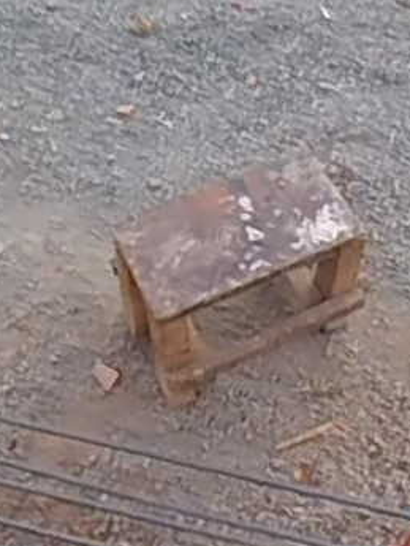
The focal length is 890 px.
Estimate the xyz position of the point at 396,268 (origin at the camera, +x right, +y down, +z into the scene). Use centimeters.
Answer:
(32.4, -0.8, 149.2)

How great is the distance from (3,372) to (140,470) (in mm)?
302

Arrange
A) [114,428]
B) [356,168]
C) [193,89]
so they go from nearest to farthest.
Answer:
[114,428]
[356,168]
[193,89]

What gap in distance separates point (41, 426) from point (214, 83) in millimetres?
787

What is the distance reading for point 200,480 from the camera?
4.281ft

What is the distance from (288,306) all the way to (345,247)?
207mm

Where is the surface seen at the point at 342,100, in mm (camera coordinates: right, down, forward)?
(272, -340, 1745)

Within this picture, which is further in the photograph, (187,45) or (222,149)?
(187,45)

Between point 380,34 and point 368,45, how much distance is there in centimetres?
4.6

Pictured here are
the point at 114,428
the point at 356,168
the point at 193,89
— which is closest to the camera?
the point at 114,428

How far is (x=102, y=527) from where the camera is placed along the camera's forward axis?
50.58 inches

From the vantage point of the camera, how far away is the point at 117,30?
6.236 feet

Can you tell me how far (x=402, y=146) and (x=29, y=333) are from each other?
765 millimetres

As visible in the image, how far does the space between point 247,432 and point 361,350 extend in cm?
22.9

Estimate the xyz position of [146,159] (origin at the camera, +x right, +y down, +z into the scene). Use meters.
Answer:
(-0.110, -0.216, 1.691)

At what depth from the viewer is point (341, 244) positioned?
4.101 feet

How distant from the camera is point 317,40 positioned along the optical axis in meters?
1.837

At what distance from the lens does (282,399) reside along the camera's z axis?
1.381 m

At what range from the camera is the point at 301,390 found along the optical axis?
138.5 cm

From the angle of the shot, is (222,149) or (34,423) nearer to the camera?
(34,423)

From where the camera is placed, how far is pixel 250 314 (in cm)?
146.8

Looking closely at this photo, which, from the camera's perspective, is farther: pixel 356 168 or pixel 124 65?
pixel 124 65

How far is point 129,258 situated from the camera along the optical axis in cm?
127.3
